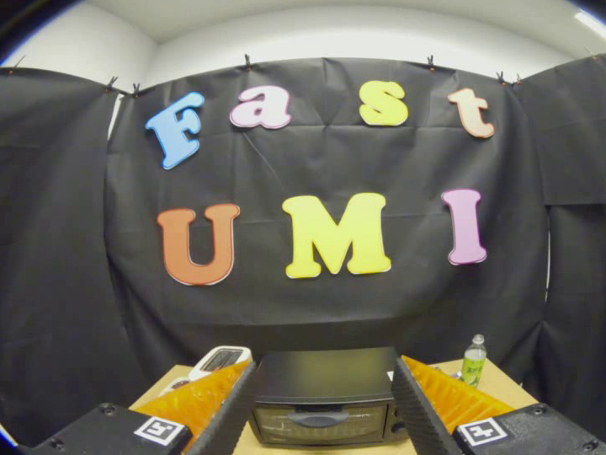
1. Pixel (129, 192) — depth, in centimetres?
92.0
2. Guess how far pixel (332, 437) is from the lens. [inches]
14.7
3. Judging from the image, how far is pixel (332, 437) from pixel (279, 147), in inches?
39.1
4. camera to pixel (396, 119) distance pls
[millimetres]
937
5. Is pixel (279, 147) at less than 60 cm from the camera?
no
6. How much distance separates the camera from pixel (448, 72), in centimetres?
97.5
